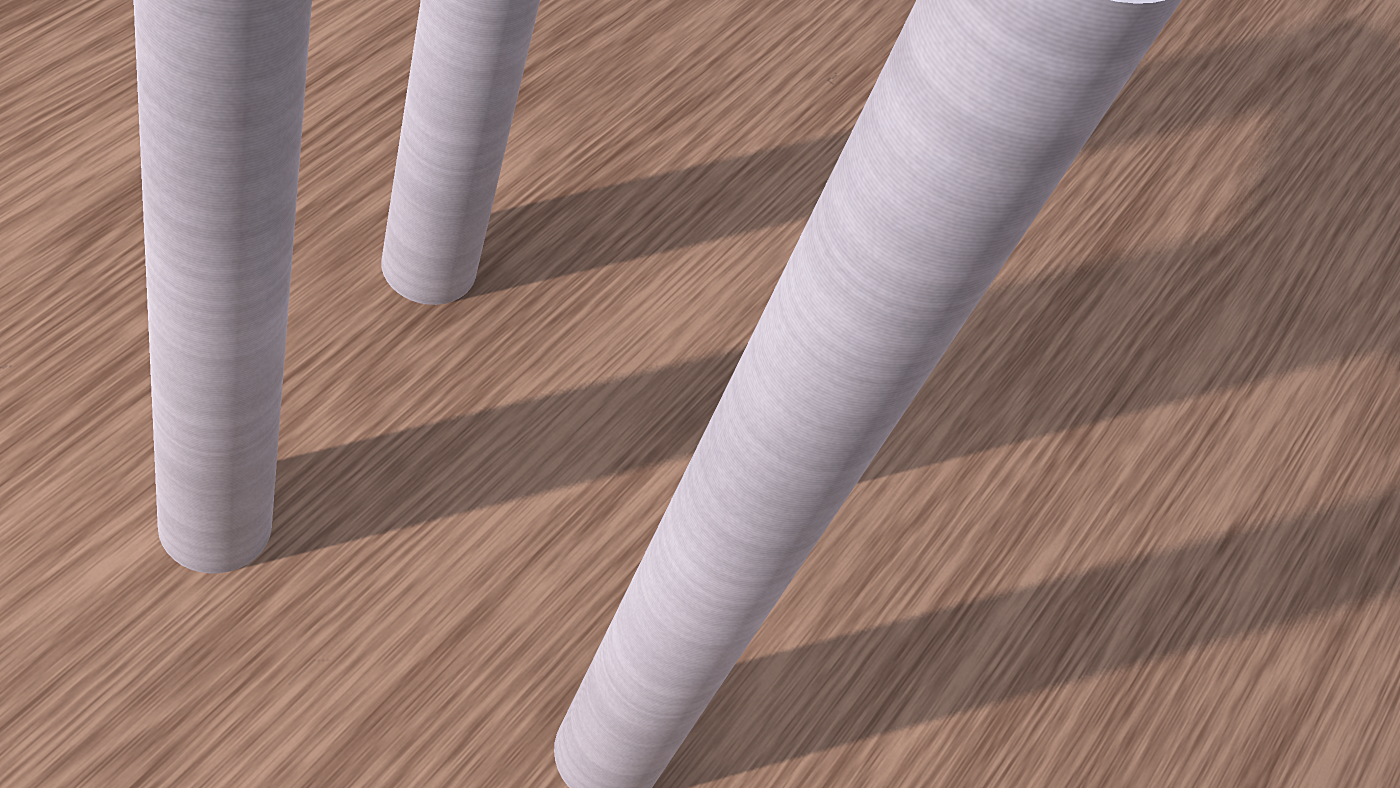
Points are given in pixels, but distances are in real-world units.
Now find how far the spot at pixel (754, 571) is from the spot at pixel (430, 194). 16.4 cm
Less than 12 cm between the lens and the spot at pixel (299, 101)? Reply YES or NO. NO
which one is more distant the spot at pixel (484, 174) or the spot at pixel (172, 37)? the spot at pixel (484, 174)
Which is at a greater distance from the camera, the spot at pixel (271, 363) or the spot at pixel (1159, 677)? the spot at pixel (1159, 677)
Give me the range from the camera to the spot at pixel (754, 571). 26.3 cm
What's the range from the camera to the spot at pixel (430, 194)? 38.6 cm
